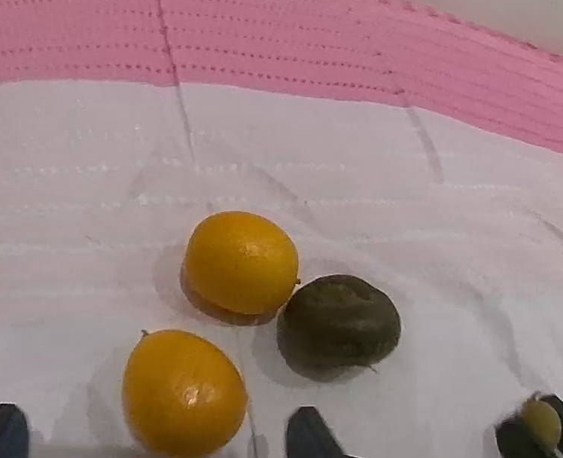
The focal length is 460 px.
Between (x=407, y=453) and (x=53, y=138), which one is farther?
(x=53, y=138)

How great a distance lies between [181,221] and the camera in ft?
0.612

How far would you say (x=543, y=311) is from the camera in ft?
0.759

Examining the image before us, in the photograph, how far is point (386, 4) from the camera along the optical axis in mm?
360

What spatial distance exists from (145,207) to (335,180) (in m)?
0.093

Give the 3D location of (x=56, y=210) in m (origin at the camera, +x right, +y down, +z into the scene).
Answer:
(-0.090, -0.009, 0.171)

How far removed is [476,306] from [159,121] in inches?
7.00

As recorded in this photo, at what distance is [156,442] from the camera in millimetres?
120

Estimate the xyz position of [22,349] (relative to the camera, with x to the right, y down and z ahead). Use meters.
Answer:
(-0.089, 0.041, 0.138)

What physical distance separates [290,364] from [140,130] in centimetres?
12.5

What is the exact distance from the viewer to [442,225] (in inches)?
9.25

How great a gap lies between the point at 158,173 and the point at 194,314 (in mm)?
67

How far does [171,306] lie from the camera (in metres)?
0.166

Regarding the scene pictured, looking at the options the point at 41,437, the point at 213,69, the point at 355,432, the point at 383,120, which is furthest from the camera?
the point at 383,120

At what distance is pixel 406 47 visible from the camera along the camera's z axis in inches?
13.00

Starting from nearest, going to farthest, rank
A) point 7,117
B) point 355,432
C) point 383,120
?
1. point 355,432
2. point 7,117
3. point 383,120

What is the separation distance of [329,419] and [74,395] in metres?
0.093

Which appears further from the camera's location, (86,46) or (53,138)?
(86,46)

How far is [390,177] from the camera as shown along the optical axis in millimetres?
241

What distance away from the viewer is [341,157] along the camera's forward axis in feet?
0.777

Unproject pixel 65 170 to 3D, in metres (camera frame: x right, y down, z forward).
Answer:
(-0.091, -0.027, 0.183)

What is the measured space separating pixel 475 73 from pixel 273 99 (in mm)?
207

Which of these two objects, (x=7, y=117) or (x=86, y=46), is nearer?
(x=7, y=117)
